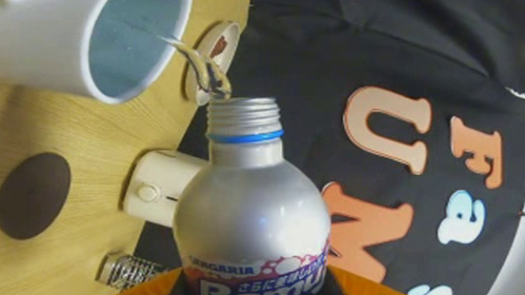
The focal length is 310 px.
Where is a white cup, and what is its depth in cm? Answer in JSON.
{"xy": [55, 24], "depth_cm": 7.2}
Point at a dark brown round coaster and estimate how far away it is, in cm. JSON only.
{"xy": [30, 200], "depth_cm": 20.9}
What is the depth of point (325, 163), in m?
0.694
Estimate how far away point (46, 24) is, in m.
0.073
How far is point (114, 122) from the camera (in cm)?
31.9
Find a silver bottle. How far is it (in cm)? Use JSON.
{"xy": [251, 222], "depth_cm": 10.2}
